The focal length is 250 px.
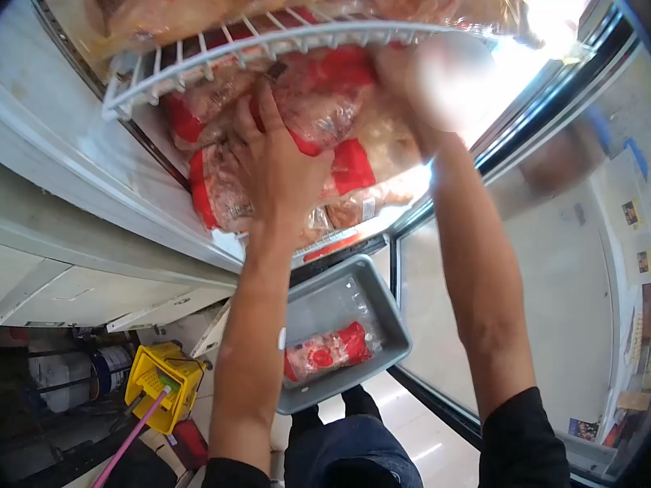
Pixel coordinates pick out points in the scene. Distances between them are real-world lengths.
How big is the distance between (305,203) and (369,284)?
0.633 meters

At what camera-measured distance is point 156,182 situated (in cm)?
19.9

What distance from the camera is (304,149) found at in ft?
0.824

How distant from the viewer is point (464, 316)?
0.704ft

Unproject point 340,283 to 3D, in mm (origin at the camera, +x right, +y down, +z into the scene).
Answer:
(49, 131, 825)

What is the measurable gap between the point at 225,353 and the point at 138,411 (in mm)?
1069

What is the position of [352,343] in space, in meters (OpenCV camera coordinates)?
(0.084, 0.300, 0.719)

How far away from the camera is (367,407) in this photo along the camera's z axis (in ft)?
2.680

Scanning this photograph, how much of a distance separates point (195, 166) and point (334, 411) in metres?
1.001

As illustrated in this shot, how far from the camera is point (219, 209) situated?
280 mm

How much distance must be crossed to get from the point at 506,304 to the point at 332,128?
0.242 m

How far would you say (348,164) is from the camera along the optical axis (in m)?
0.327

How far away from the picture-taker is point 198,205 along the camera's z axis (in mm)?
284

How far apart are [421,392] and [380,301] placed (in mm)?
346

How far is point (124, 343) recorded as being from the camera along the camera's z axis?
97.4 centimetres

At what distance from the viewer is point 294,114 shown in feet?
0.779

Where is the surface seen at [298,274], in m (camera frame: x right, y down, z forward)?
(-0.099, 0.112, 0.912)
